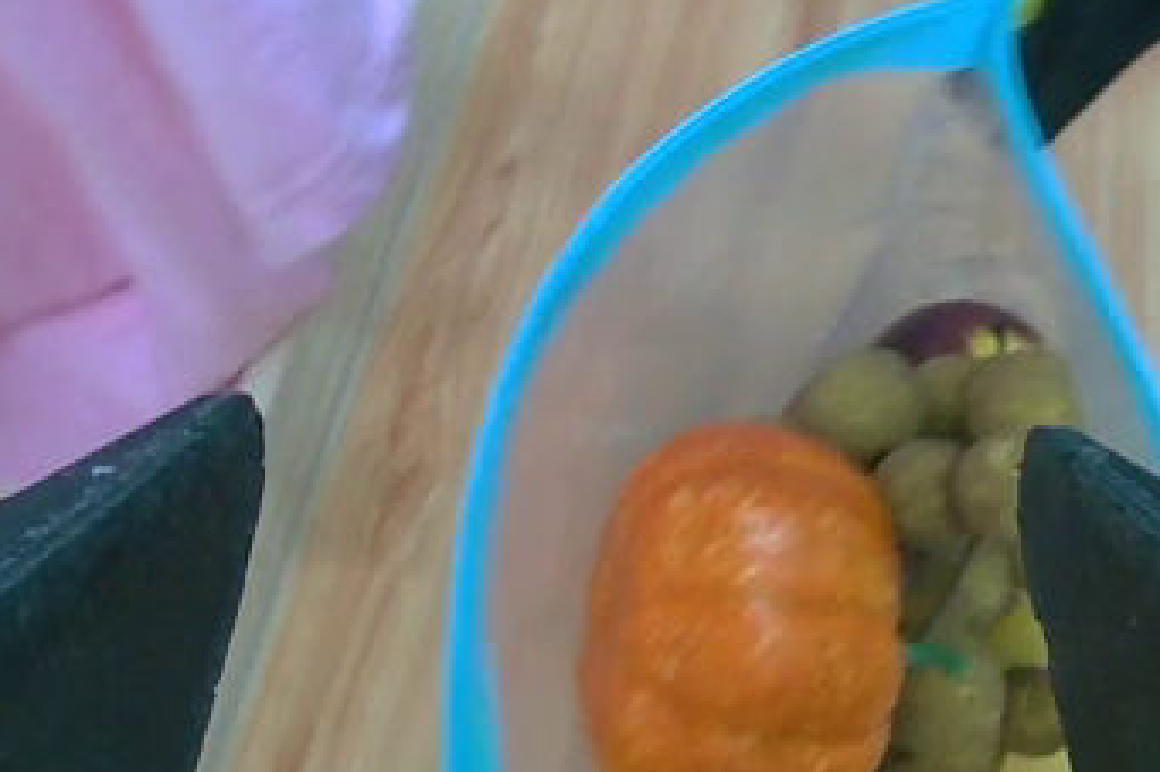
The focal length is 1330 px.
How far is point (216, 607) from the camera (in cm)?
13.4
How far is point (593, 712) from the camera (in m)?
0.241
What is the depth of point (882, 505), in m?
0.251
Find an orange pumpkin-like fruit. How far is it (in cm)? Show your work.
Pixel: (743, 654)
Opposite edges: (583, 642), (899, 642)
Span in pixels = 899 - 583 = 316 px
Actual span: about 5.7 cm
Depth = focal length * actual span / span in pixels = 1330 * 5.7 / 316 = 24.0 cm
